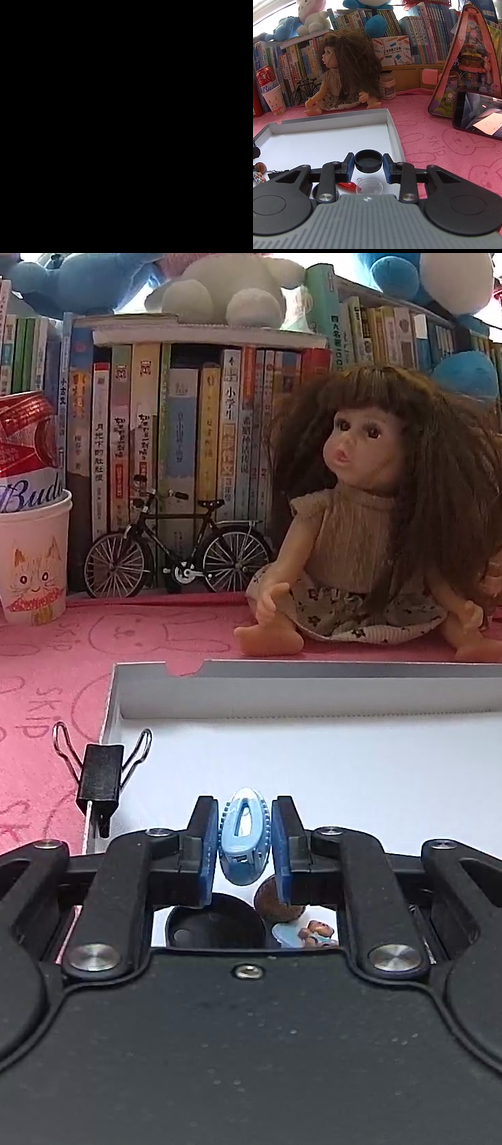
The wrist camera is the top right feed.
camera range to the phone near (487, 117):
216 millimetres.
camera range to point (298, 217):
39 millimetres.
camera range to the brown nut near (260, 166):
176 millimetres.
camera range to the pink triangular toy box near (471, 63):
223 millimetres.
